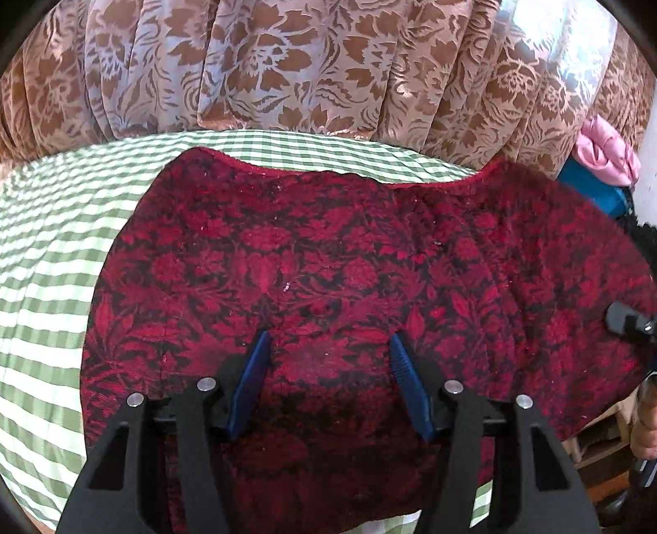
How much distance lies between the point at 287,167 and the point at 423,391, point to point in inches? 12.4 inches.
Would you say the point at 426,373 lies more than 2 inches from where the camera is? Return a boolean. True
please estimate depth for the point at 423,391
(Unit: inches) 2.9 inches.
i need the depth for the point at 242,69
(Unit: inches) 13.3 inches.
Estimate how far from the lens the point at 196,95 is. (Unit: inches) 13.1 inches.
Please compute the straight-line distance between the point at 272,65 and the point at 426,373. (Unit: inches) 19.0 inches.
